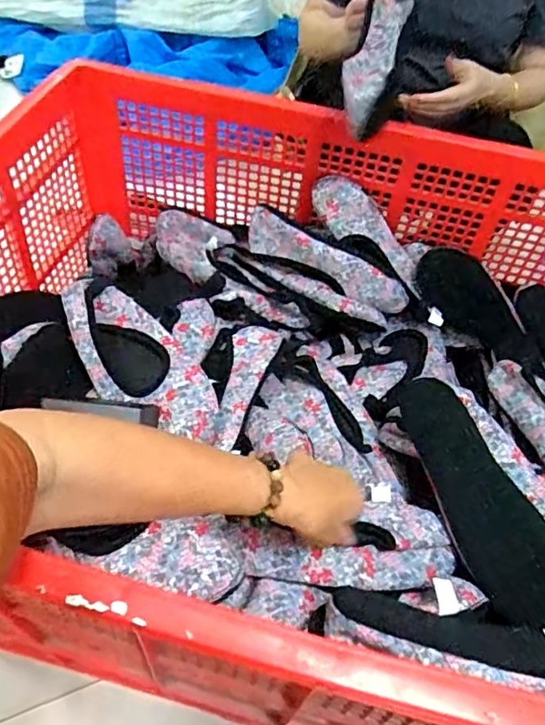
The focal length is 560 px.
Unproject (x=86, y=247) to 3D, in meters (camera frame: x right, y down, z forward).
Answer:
(-0.308, -0.191, 0.928)

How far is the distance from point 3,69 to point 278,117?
1451 millimetres

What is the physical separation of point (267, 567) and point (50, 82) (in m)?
0.68

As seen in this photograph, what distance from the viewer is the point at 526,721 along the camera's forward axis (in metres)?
0.34

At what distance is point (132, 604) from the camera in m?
0.35

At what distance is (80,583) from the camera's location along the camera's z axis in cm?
36.0

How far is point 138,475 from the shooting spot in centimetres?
36.3

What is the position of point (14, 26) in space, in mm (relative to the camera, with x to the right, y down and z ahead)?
(-920, -1197, 1980)

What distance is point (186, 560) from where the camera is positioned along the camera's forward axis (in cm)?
46.5

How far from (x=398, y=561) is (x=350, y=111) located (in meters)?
0.52

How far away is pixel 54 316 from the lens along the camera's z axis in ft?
2.27

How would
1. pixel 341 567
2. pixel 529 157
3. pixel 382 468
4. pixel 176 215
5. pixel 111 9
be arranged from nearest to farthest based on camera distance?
pixel 341 567 < pixel 382 468 < pixel 529 157 < pixel 176 215 < pixel 111 9

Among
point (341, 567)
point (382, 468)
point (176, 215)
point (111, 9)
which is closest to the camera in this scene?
point (341, 567)

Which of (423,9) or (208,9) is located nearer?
(423,9)

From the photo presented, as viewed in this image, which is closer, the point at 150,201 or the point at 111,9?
the point at 150,201

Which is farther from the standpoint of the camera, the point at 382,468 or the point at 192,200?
the point at 192,200

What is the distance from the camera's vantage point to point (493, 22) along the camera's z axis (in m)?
0.99

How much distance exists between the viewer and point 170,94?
81.3 cm

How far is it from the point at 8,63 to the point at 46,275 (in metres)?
1.36

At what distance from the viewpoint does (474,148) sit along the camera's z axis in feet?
2.55

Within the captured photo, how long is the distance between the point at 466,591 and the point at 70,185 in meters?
0.76

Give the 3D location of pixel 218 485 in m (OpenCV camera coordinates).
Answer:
(-0.038, 0.087, 0.400)

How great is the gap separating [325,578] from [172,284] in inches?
19.31
